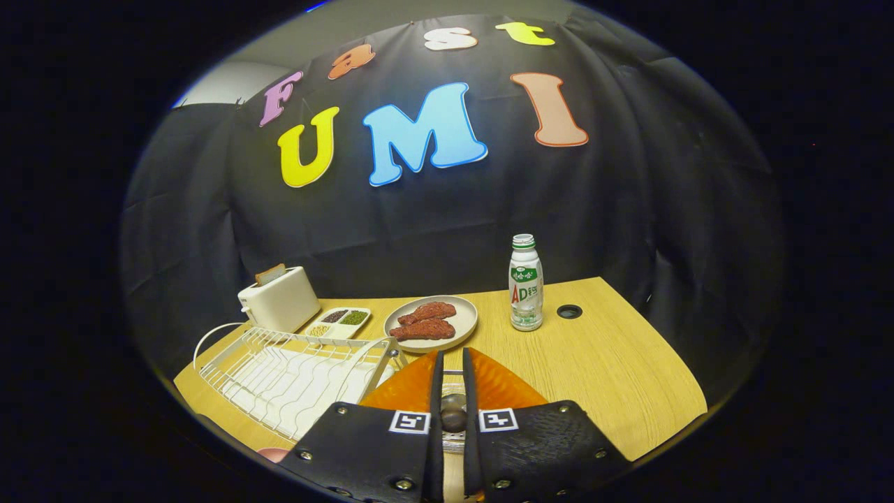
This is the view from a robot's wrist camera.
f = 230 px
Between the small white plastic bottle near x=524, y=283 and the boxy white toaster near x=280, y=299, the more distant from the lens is the boxy white toaster.
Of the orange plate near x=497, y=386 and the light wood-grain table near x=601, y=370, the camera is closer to the orange plate.
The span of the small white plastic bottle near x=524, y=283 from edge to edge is 6 cm.
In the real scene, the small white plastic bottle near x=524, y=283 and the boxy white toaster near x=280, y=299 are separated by 57 cm, point to point.
